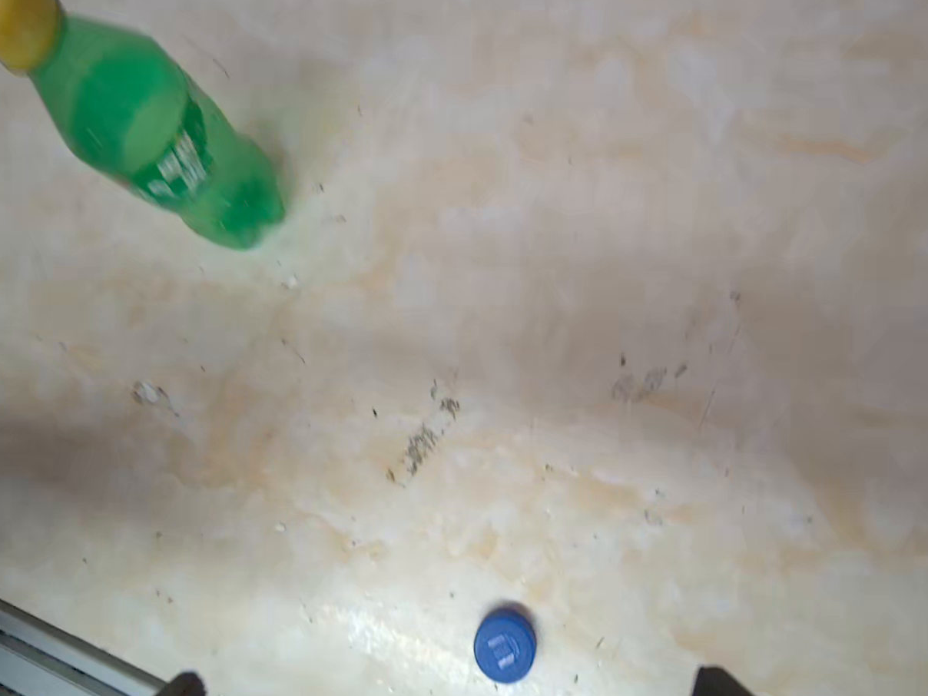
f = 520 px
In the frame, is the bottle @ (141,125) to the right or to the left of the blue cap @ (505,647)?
left
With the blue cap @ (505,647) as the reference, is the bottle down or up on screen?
up
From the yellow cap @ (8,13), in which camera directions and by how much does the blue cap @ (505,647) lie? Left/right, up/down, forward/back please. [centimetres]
right 18.8, then down 24.5, then forward 7.6
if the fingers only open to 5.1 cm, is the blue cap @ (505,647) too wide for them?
No.
